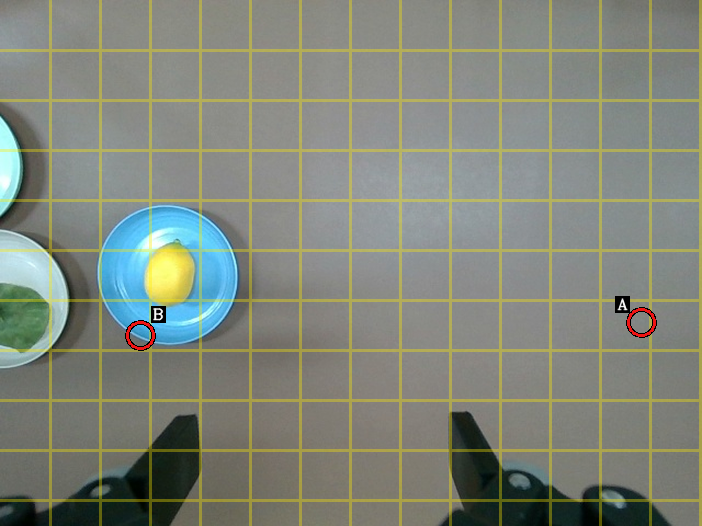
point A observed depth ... 0.625 metres
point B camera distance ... 0.611 metres
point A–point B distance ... 0.736 metres
